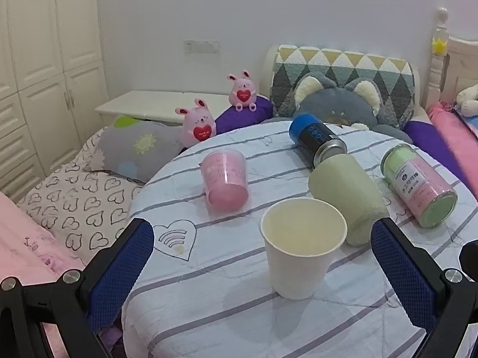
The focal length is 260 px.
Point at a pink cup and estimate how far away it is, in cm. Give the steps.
Location: (224, 168)
Edges: (220, 150), (232, 211)
Size in the image = sqrt((232 - 220)**2 + (211 - 150)**2) = 62 px
Real size ~ 8.4 cm
Depth = focal length * real size / size in the image = 260 * 8.4 / 62 = 35.2 cm
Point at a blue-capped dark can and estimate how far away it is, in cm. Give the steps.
Location: (319, 143)
Edges: (302, 149), (329, 129)
Size in the image = sqrt((329 - 302)**2 + (149 - 129)**2) = 34 px
Real size ~ 5.7 cm
Depth = focal length * real size / size in the image = 260 * 5.7 / 34 = 43.6 cm
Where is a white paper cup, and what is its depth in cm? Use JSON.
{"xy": [303, 232], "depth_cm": 24.8}
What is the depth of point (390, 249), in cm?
8.6
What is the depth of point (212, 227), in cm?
31.6
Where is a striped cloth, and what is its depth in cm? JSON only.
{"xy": [208, 324], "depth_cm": 19.9}
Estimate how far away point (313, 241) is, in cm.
24.5
